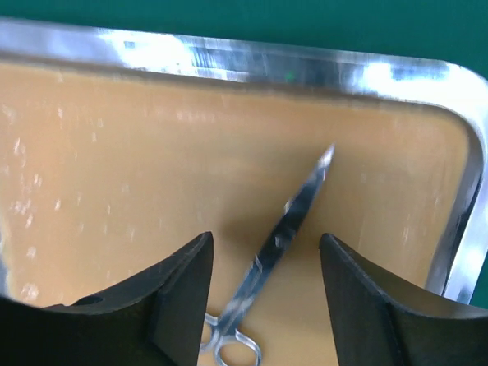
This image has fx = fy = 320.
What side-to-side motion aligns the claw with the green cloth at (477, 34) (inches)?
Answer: Right: 3.2 in.
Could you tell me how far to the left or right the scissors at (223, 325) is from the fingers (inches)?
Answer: Left: 0.9 in.
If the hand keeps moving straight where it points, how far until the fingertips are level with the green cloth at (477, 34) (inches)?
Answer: Roughly 1.8 in.
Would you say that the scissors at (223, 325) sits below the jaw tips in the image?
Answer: Yes.
